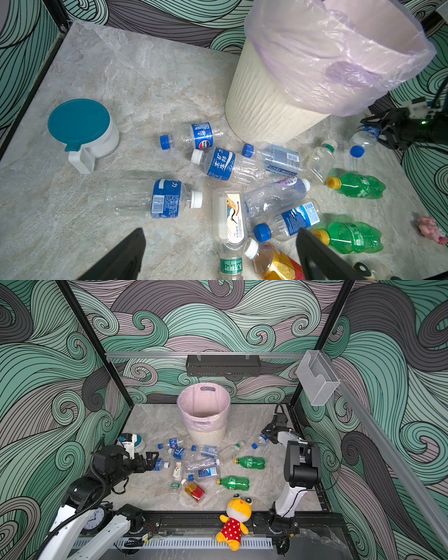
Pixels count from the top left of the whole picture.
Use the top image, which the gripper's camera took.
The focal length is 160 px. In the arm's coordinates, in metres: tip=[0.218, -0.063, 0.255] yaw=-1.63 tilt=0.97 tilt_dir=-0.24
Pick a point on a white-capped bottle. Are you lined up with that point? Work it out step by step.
White-capped bottle: at (150, 198)
Going straight down, the gripper lands at: (186, 232)
Error right in the picture ≈ -0.073 m
Error up in the picture ≈ 0.051 m
Picture right, in the arm's axes = (cos(yaw), sin(yaw)) = (cos(-1.63), sin(-1.63)) = (-0.059, -0.998)
Picture up, in the arm's axes = (-sin(yaw), cos(yaw)) = (0.998, -0.059)
Move = error right × picture right + error up × picture up = -0.073 × (-0.059, -0.998) + 0.051 × (0.998, -0.059) = (0.055, 0.070) m
Target = tip + move = (0.218, -0.063) + (0.055, 0.070) = (0.273, 0.007) m
Distance to move = √(0.055² + 0.070²) = 0.089 m
Lined up (within 0.02 m)? 0.089 ≥ 0.02, so no
